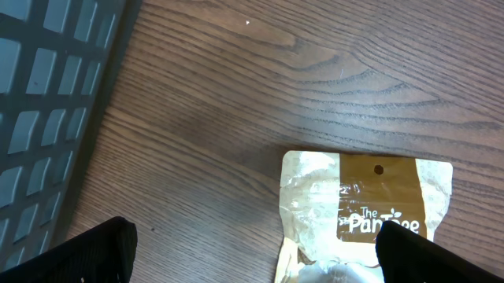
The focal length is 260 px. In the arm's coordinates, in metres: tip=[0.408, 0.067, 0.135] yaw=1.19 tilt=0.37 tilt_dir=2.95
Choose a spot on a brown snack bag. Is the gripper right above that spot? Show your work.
Brown snack bag: pixel (347, 192)
Where the gripper would land: (262, 164)
Offset right in the picture ≈ 0.065 m
Offset up in the picture ≈ -0.011 m
Picture right, in the arm's axes = (cos(yaw), sin(yaw)) = (cos(1.19), sin(1.19)) = (0.372, 0.928)
Picture up, in the arm's axes = (-sin(yaw), cos(yaw)) = (-0.928, 0.372)
Move = offset right × picture right + offset up × picture up = 0.065 × (0.372, 0.928) + (-0.011) × (-0.928, 0.372) = (0.034, 0.056) m
New position = tip + move = (0.408, 0.067) + (0.034, 0.056) = (0.442, 0.123) m
Length of the move = √(0.034² + 0.056²) = 0.066 m
Lined up (within 0.02 m)? 0.066 ≥ 0.02, so no
